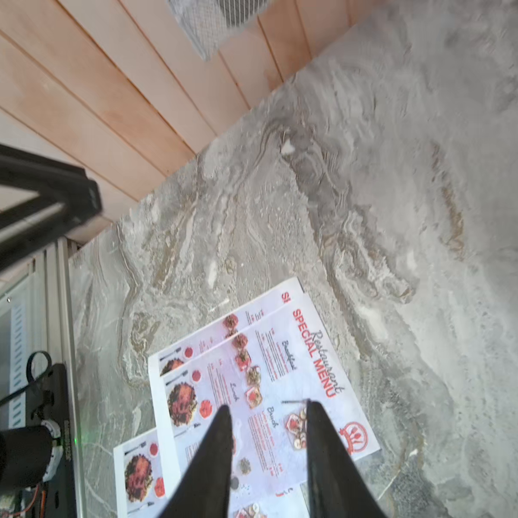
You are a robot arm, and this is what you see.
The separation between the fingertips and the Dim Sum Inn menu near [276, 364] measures 20.1 centimeters.
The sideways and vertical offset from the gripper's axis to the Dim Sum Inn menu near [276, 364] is 0.2 centimeters to the right and 13.2 centimeters down.
